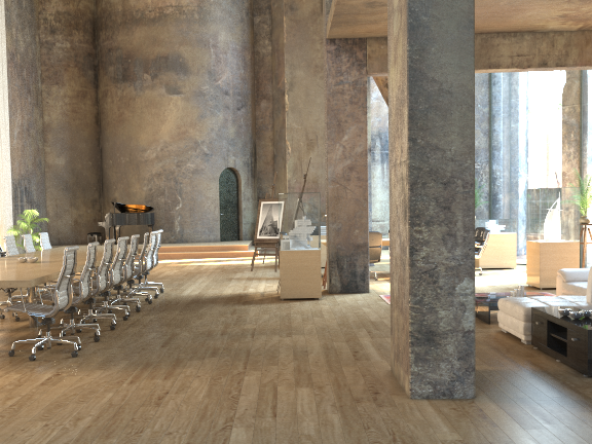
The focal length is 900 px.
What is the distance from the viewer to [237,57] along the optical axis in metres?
28.2

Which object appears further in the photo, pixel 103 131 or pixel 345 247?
pixel 103 131

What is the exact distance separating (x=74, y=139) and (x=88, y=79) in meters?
2.02

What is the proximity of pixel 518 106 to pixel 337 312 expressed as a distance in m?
19.4

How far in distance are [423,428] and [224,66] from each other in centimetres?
2336

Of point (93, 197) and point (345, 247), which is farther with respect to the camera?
point (93, 197)

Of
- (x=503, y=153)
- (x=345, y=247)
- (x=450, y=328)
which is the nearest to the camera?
(x=450, y=328)

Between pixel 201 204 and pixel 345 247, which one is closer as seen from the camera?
pixel 345 247

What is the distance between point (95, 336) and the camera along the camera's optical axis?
9.53 meters

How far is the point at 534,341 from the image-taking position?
835 centimetres

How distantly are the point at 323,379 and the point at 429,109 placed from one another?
2.22m

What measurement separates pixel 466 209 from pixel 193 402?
7.49 feet

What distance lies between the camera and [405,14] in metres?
6.26

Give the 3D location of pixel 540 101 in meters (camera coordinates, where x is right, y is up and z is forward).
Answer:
(11.18, 5.51, 42.91)

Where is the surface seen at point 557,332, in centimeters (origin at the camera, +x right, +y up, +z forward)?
(226, -96, 796)

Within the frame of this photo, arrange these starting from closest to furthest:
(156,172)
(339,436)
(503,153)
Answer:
(339,436), (156,172), (503,153)

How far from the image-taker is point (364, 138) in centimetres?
1389

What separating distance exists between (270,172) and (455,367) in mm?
23238

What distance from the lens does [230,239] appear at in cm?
2819

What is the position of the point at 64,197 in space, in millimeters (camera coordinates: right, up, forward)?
(-7199, 754, 27743)

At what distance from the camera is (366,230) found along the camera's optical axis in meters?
13.9

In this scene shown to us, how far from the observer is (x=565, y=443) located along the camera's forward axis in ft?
16.5

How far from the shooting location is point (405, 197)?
20.8 ft
